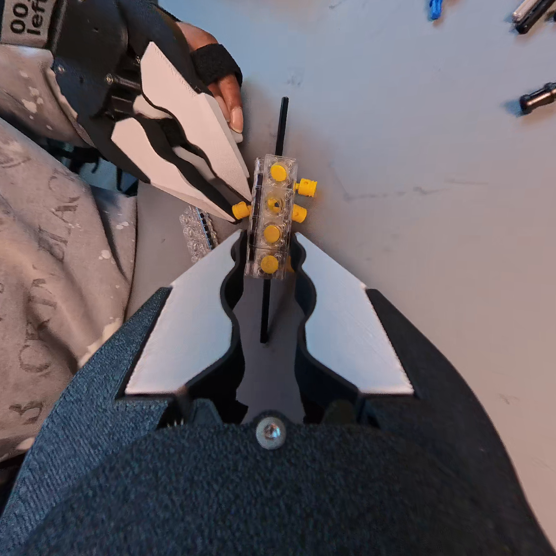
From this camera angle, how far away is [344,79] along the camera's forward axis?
0.526 feet

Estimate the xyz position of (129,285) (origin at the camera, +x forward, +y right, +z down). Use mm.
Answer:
(324, -185, 7)

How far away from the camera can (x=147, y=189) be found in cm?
34.4

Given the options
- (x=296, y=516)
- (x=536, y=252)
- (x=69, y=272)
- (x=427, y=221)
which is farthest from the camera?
(x=69, y=272)

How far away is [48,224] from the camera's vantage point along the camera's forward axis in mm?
272

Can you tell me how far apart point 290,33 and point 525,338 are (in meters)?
0.25

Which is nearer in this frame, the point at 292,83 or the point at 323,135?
the point at 323,135

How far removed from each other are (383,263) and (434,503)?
0.326ft

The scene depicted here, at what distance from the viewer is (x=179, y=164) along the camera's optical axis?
16.2 cm

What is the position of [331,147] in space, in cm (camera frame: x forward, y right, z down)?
(16.0, 3.3, -8.1)

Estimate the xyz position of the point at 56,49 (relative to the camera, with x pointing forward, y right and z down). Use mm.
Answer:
(156, -142, -147)

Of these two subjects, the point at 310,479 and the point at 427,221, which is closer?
the point at 310,479

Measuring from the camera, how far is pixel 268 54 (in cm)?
21.5

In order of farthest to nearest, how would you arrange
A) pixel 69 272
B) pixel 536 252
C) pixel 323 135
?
pixel 69 272 → pixel 323 135 → pixel 536 252

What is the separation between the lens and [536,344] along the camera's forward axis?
0.10m

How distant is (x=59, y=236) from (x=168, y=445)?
32.1 cm

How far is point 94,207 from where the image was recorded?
301 mm

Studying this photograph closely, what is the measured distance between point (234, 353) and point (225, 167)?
0.386ft

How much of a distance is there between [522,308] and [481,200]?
0.04m

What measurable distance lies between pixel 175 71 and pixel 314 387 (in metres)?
0.17

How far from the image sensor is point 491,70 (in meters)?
0.11

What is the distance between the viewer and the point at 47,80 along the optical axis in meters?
0.31

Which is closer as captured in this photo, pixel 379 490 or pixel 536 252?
pixel 379 490
